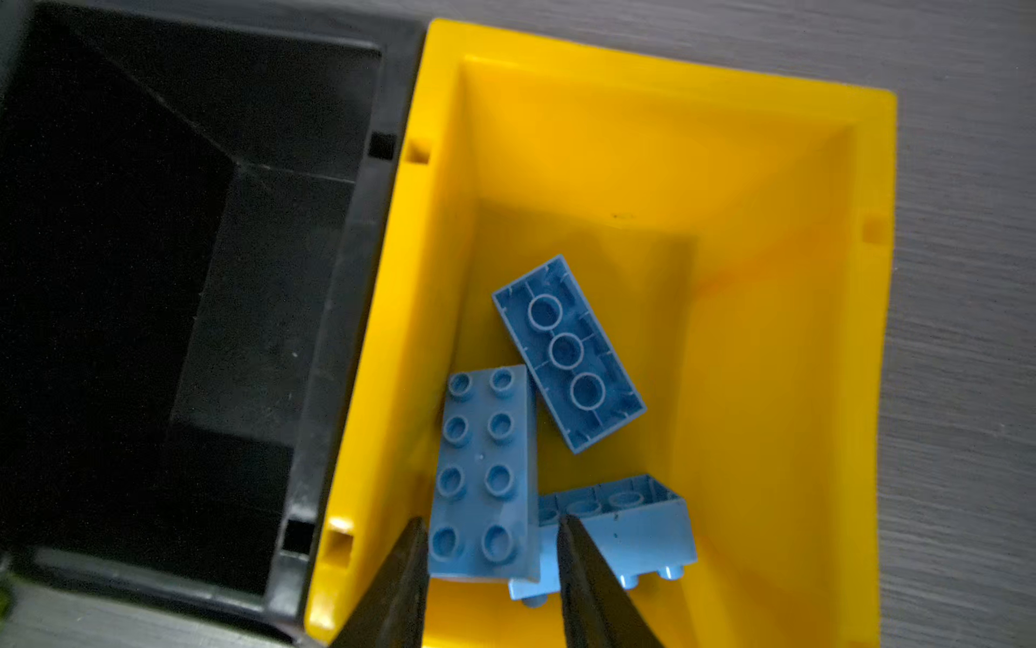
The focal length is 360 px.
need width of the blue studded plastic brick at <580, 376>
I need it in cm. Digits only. 3.0
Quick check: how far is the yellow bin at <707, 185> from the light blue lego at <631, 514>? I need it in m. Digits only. 0.107
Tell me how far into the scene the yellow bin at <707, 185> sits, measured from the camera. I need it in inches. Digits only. 4.9
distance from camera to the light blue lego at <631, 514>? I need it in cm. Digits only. 12.1
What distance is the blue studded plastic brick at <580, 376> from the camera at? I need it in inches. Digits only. 5.1
